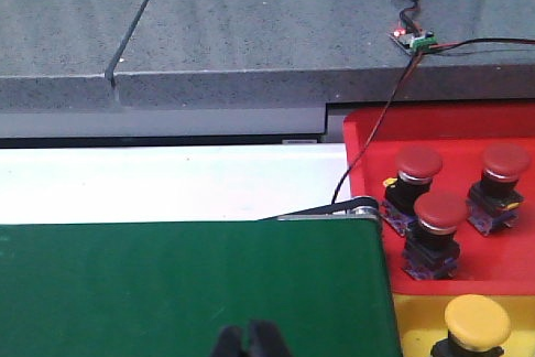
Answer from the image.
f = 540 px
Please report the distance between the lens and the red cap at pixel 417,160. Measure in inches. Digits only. 17.4
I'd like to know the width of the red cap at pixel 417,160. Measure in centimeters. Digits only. 3.6
